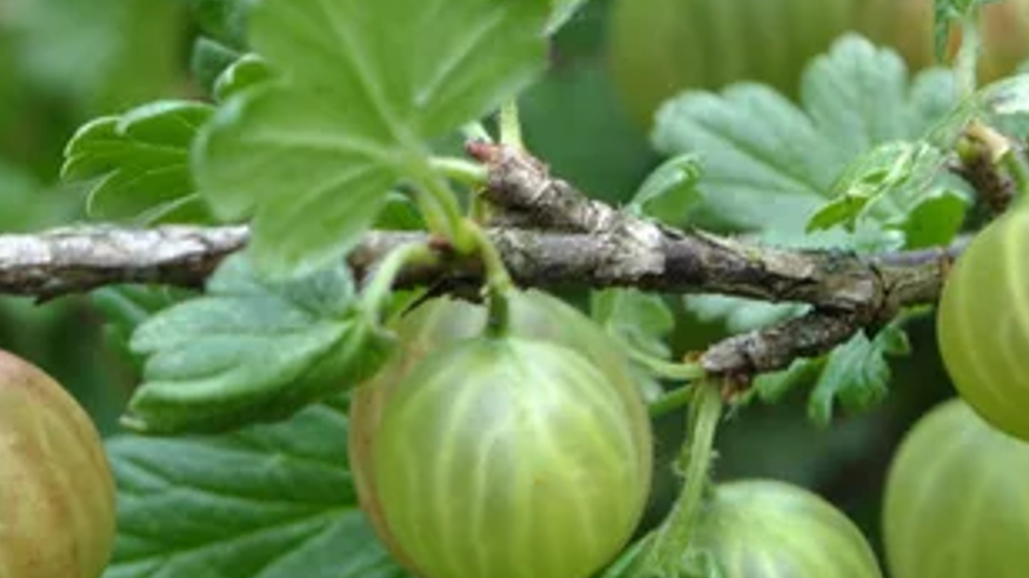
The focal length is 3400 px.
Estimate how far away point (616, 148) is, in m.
0.334
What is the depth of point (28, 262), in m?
0.191
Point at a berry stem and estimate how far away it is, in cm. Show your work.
Pixel: (693, 472)
Opposite edges: (669, 566), (716, 379)
Span in the image = √((716 − 669)² + (566 − 379)²) = 193 px
Real span ≈ 1.2 cm
Depth = focal length × real span ÷ span in the image = 3400 × 1.2 ÷ 193 = 21.1 cm
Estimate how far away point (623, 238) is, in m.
0.198
